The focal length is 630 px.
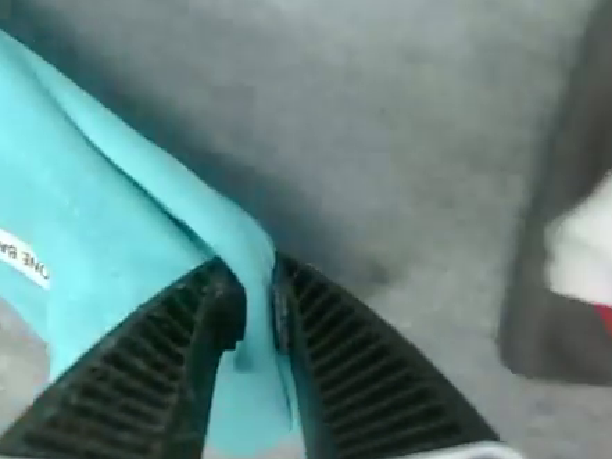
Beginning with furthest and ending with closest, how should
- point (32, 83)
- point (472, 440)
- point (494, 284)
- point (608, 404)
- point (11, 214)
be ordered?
point (608, 404), point (494, 284), point (11, 214), point (32, 83), point (472, 440)

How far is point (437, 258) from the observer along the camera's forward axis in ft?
0.56

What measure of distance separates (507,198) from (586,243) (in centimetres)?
5.7

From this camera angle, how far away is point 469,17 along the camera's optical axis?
0.449ft

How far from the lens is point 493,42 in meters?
0.14

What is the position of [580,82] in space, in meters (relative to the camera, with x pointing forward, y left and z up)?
(0.137, -0.059, 0.032)

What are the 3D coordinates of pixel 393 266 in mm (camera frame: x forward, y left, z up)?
(174, -24, -10)

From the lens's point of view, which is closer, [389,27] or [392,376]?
[392,376]

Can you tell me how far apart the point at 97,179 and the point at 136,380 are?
0.06 metres

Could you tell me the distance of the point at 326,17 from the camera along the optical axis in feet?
0.45

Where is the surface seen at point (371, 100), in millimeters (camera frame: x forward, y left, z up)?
(148, -15, 31)

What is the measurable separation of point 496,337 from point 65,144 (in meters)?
0.13

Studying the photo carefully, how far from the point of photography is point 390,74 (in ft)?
0.47

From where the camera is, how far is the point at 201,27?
0.460 feet

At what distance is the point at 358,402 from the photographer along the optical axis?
0.311ft

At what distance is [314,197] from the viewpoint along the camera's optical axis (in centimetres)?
16.3

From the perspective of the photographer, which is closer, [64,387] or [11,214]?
[64,387]

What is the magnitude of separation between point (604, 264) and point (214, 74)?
0.09m

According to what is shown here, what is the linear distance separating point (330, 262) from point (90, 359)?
0.282ft

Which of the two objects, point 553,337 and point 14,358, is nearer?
point 553,337

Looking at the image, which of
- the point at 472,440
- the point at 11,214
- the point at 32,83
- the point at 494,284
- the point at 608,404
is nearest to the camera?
the point at 472,440

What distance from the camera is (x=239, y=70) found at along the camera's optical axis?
0.477 feet

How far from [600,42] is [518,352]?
0.08 m
